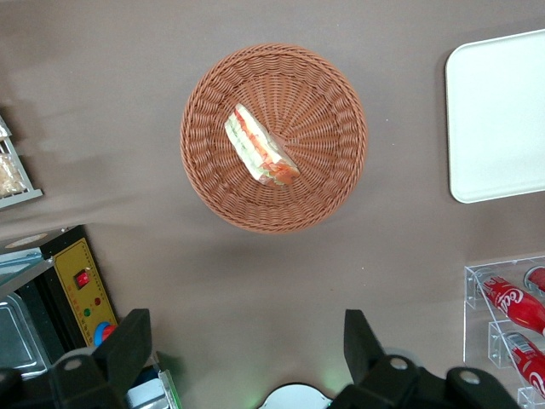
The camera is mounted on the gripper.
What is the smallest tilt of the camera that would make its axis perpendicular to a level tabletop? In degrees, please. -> 14
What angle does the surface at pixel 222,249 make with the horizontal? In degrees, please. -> 0
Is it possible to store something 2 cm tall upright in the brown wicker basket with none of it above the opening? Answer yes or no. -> yes
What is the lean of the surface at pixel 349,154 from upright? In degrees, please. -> 31
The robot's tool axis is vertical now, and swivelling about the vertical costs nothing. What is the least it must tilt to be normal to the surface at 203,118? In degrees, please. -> 53
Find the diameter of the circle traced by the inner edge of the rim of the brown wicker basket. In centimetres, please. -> 28
